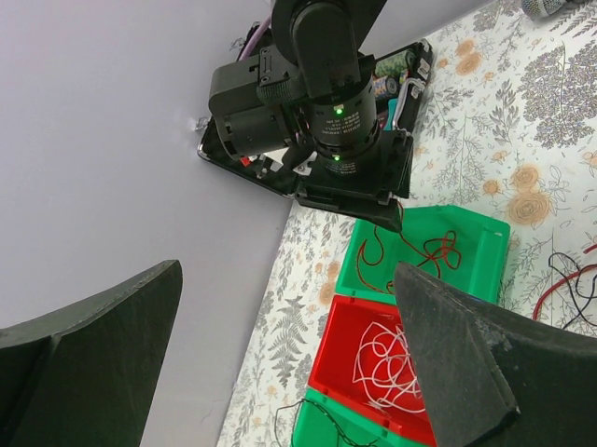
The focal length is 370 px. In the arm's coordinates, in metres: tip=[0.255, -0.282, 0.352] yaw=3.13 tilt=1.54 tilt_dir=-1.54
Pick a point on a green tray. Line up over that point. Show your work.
Green tray: pixel (481, 235)
Spot straight below the gripper: (559, 396)
Gap right in the image ≈ -0.002 m
Gap up in the image ≈ 0.158 m
Image right, in the arm's axes = (cos(yaw), sin(yaw)) = (cos(3.13), sin(3.13)) = (-1.000, 0.012)
Image up, in the arm's axes = (-sin(yaw), cos(yaw)) = (-0.012, -1.000)
Move = gap right * image right + gap up * image up = -0.002 * (-1.000, 0.012) + 0.158 * (-0.012, -1.000) = (0.000, -0.158) m
New position = tip + move = (0.255, -0.282) + (0.000, -0.158) = (0.255, -0.440) m
Distance to move = sqrt(0.000^2 + (-0.158)^2) = 0.158 m
Lined up before the move (within 0.02 m)? 0.158 >= 0.02, so no
